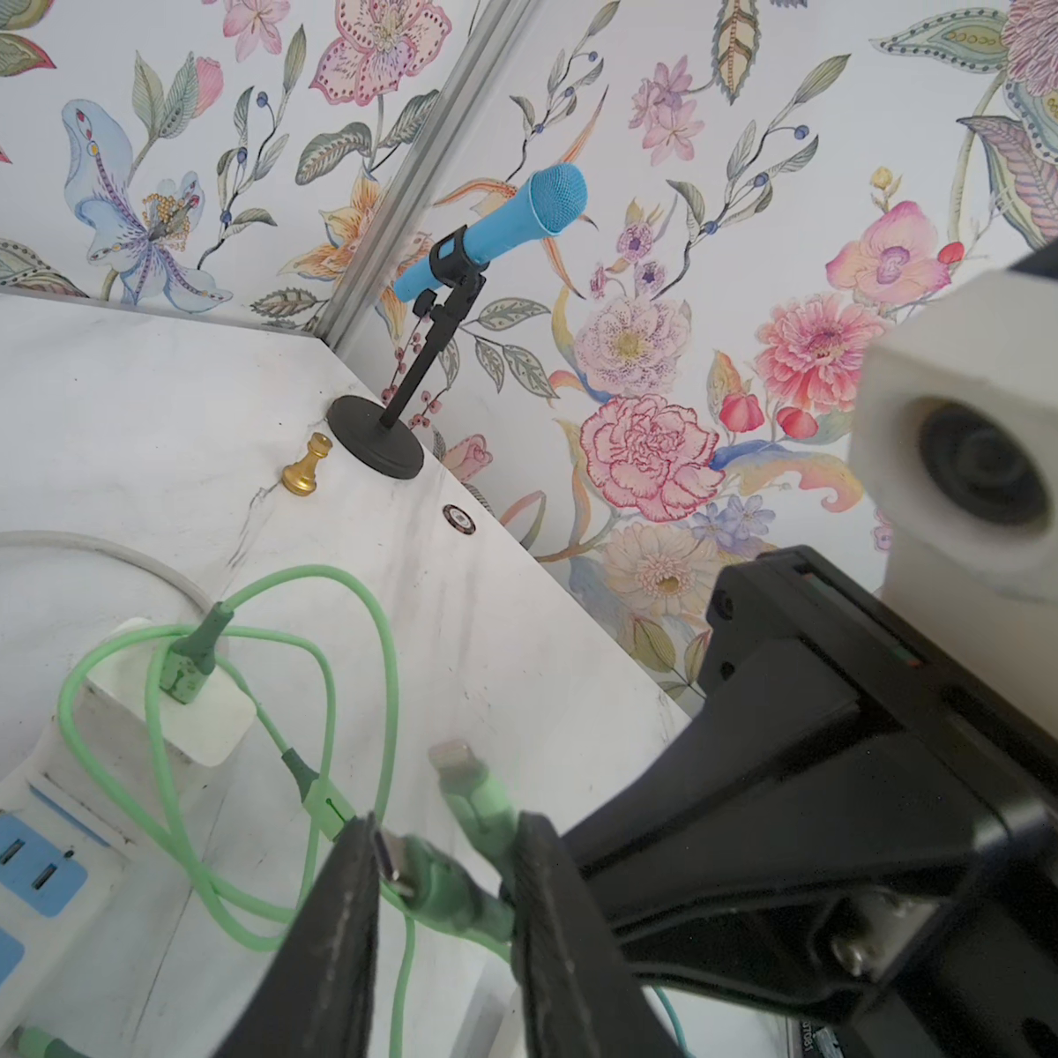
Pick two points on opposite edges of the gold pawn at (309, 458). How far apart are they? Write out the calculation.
Physical span ≈ 4.9 cm
Edge pixels: (293, 492), (322, 434)
Span in pixels = √((322 − 293)² + (492 − 434)²) = 65 px
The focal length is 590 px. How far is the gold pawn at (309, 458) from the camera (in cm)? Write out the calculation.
Distance = focal length × physical span ÷ span in pixels = 590 × 4.9 ÷ 65 = 44.5 cm
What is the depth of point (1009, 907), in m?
0.096
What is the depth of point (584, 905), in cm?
7.3
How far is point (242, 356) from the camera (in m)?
0.582
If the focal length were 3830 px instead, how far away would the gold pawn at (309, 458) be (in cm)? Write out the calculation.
Distance = focal length × physical span ÷ span in pixels = 3830 × 4.9 ÷ 65 = 288.7 cm
